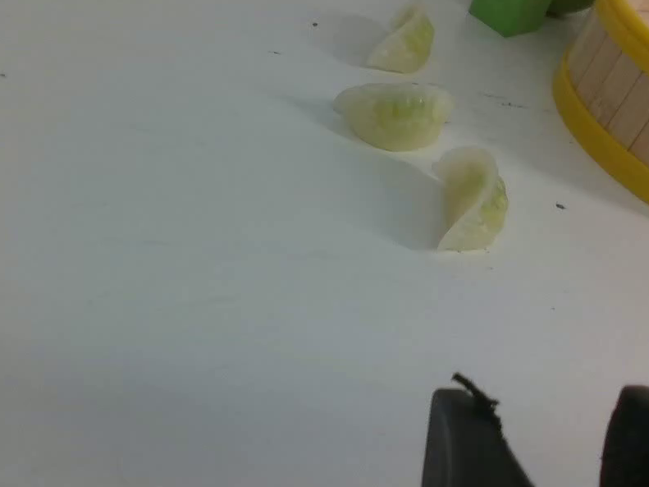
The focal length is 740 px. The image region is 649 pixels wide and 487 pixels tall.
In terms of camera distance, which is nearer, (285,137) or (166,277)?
(166,277)

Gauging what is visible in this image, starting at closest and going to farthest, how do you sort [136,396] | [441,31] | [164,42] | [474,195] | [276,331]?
[136,396], [276,331], [474,195], [164,42], [441,31]

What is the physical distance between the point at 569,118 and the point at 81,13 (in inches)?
10.64

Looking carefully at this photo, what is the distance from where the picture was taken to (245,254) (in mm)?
286

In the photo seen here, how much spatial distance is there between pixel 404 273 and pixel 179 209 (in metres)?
0.09

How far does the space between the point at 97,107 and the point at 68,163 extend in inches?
1.66

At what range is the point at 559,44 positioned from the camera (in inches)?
19.79

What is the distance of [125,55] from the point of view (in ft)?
1.20

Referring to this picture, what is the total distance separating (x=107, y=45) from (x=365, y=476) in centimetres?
25.0

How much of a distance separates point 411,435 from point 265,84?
0.670ft

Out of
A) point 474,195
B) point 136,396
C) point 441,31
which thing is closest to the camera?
point 136,396

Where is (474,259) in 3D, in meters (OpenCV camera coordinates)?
(0.063, 0.007, 0.321)

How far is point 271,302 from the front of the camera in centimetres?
27.1

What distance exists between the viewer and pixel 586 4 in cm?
51.2

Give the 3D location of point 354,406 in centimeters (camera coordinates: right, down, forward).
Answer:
(1.0, 5.5, 24.8)

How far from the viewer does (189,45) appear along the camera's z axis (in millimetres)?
388

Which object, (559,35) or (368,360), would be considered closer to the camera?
(368,360)

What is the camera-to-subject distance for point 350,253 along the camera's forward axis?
0.991 feet

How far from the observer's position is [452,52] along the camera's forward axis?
457 millimetres

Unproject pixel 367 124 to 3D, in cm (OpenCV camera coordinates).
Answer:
(2.0, -5.7, 36.2)

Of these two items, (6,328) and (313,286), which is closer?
(6,328)

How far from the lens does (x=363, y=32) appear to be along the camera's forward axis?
44.6cm

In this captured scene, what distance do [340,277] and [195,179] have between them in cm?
7.6
